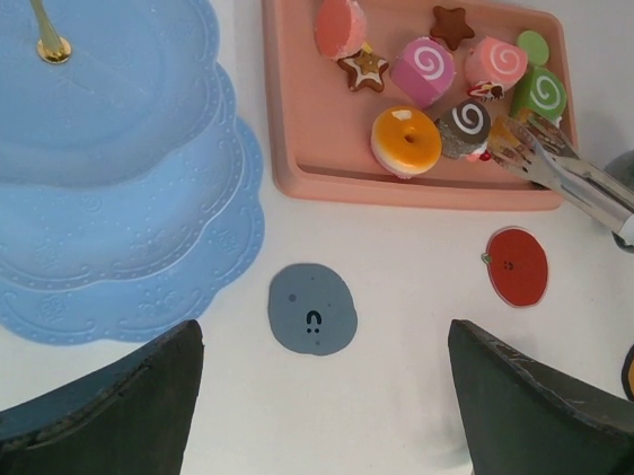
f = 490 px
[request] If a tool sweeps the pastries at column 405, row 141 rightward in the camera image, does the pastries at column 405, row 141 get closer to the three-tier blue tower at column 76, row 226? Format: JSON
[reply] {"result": "no"}
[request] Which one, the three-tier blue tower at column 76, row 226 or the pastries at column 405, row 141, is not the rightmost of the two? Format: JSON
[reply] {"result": "the three-tier blue tower"}
